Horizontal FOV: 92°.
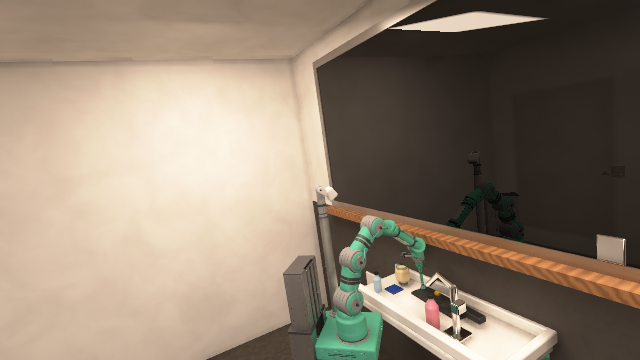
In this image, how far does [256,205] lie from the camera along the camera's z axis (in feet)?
9.930

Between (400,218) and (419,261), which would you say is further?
(400,218)

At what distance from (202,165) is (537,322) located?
2568 mm

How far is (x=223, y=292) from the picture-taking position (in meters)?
2.924

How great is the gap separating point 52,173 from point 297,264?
204.1cm

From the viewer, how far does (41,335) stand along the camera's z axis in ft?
7.581

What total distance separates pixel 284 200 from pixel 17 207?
202.2cm

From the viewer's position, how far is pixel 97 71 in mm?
2379

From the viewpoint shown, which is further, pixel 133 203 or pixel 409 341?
pixel 133 203

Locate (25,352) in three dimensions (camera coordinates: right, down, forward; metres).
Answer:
(-2.149, 1.259, 2.273)

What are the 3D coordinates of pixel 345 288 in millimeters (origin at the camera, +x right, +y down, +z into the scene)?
(122, 520, 1492)

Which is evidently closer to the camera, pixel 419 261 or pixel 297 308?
pixel 297 308

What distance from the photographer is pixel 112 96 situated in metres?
2.433

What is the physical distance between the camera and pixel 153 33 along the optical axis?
2011 mm

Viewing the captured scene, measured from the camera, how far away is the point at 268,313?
3.149 m

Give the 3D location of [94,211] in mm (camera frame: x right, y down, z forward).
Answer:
(-1752, 245, 2420)

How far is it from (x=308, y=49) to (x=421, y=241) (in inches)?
76.29

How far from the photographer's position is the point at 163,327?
8.852ft

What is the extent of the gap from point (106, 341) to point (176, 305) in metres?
0.548

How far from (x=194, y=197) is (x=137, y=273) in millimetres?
759

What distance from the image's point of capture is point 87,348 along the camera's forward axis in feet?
8.034

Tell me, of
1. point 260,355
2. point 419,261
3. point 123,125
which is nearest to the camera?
point 419,261

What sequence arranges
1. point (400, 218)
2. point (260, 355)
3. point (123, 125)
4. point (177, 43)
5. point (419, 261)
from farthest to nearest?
point (260, 355), point (123, 125), point (177, 43), point (400, 218), point (419, 261)
